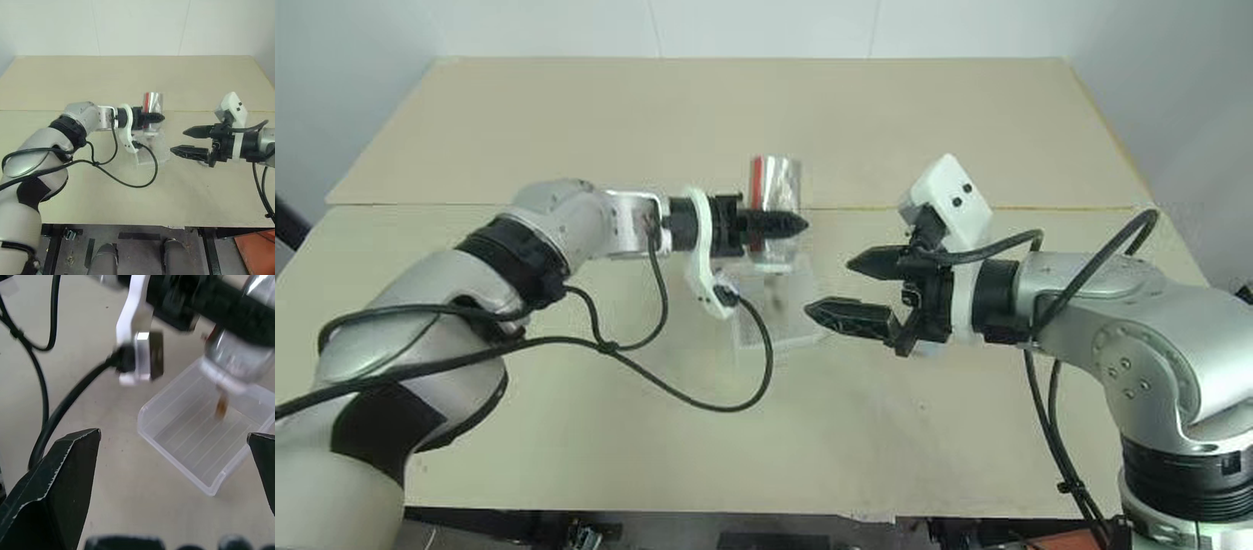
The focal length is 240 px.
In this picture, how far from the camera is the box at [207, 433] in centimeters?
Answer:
Approximately 24.9 centimetres.
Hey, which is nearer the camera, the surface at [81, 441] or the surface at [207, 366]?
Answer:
Pretty sure it's the surface at [81, 441].
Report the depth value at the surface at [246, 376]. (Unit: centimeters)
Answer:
Somewhere near 17.1 centimetres.
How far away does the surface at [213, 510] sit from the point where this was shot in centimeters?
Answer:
About 20.3 centimetres.
